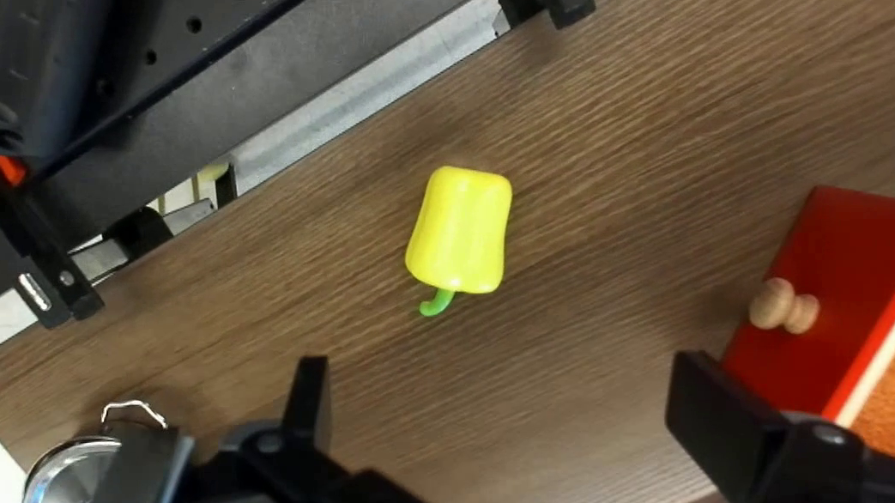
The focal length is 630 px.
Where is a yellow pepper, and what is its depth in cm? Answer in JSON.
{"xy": [459, 232], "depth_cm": 30.2}
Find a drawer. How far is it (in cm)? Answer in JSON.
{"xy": [859, 257], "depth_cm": 26.3}
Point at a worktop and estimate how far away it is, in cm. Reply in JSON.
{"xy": [524, 410], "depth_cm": 36.1}
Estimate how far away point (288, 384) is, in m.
0.365
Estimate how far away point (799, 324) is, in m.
0.279
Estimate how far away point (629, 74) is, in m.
0.301
